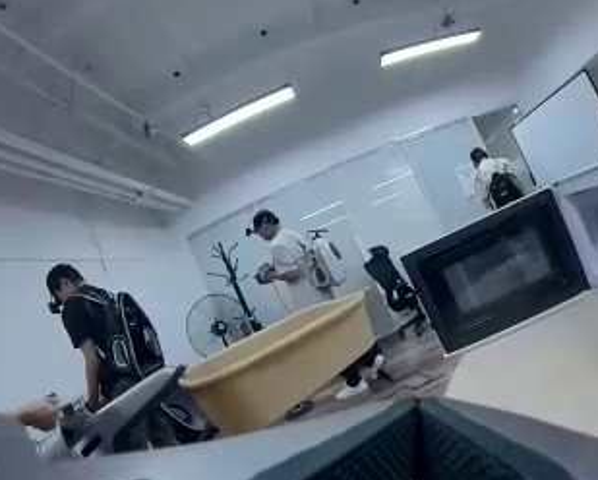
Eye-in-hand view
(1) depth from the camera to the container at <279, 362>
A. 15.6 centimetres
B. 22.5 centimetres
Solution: B. 22.5 centimetres
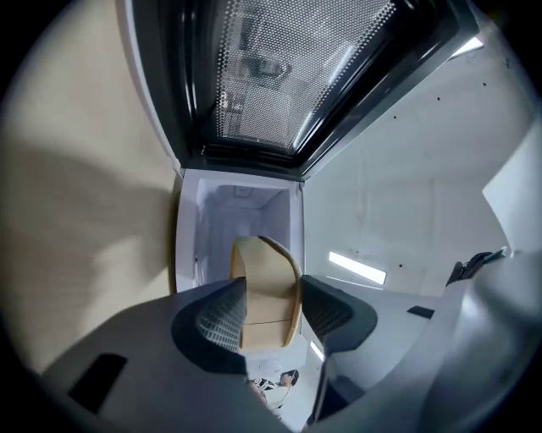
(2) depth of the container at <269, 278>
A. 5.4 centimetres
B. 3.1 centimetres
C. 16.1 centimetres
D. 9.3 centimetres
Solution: D. 9.3 centimetres
